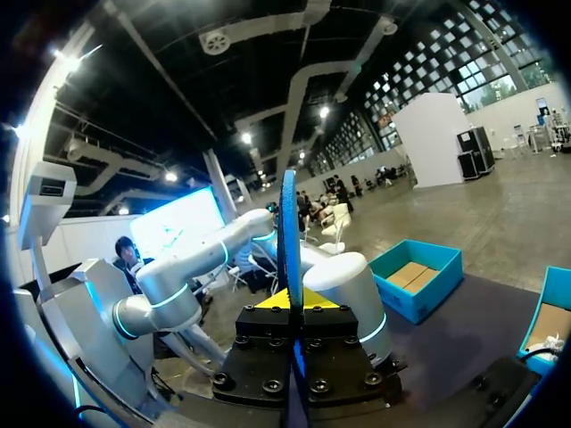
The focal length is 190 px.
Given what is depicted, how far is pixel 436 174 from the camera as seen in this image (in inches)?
180.73

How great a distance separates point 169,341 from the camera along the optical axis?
1072 mm

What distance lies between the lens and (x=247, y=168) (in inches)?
266.81

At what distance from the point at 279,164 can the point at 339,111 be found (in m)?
3.337

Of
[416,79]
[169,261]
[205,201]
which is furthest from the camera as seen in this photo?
[416,79]

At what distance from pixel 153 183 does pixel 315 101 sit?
244.43 inches

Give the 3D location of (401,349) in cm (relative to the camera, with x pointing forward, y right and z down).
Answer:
(41.6, 32.6, 41.1)

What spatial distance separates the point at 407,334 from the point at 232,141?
6800 millimetres

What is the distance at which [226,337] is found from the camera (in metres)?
2.120

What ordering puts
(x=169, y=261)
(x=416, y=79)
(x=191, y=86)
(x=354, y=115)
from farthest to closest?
(x=354, y=115), (x=416, y=79), (x=191, y=86), (x=169, y=261)

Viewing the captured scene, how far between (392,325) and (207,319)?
3425 millimetres

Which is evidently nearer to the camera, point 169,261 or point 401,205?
point 169,261

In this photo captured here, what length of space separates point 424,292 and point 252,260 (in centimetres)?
268.6

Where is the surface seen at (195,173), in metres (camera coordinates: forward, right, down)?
(5.796, -3.609, -1.617)

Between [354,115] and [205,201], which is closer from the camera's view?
[205,201]

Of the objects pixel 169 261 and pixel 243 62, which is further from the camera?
pixel 243 62

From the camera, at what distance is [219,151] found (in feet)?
19.428

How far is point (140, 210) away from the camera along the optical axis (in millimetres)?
4383

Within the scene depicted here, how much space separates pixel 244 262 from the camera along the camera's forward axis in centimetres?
326.2

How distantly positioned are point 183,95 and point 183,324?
206.37 inches

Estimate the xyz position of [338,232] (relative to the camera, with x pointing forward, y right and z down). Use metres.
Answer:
(2.773, 0.607, 0.196)

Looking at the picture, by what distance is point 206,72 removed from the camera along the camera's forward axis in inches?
122.19

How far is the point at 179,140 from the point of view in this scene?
451.2cm
